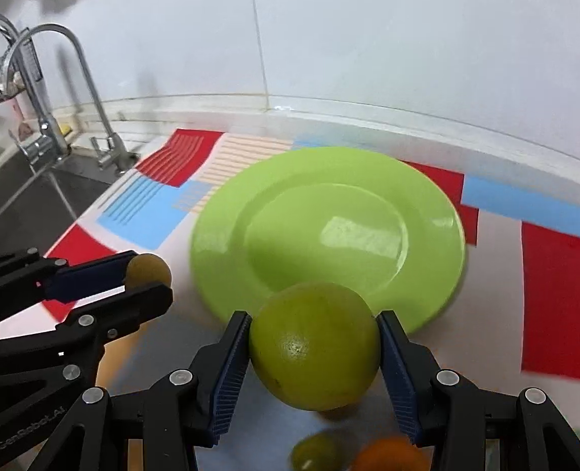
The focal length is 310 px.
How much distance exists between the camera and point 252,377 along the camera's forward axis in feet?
0.601

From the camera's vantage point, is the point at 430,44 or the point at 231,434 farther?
the point at 430,44

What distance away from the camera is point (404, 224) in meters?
0.245

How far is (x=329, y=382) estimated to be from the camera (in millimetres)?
92

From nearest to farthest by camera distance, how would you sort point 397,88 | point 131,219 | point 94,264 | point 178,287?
point 94,264 < point 178,287 < point 397,88 < point 131,219

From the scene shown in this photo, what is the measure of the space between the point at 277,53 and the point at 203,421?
1.098 feet

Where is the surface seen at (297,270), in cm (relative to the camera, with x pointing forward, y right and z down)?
(23.2, 0.5, 2.6)

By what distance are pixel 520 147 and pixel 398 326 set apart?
0.866ft

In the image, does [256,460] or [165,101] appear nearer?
[256,460]

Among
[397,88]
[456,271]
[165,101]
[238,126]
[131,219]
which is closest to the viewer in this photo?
[456,271]

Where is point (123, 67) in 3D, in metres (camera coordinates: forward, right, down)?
(0.402, -0.278, -0.271)

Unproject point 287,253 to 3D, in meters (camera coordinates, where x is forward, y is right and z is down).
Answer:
(0.245, -0.002, 0.014)

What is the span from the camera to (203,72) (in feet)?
1.166

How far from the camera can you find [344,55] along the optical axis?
0.267 m

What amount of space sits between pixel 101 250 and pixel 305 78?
11.10 inches

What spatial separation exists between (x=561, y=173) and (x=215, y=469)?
0.380 metres

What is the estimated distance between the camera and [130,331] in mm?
118

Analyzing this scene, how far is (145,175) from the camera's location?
0.353 m

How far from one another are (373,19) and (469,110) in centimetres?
12.5

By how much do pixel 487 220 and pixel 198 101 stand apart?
1.250 ft

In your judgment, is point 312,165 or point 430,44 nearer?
point 430,44

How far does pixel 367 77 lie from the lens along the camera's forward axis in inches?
10.81

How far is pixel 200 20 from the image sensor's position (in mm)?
298
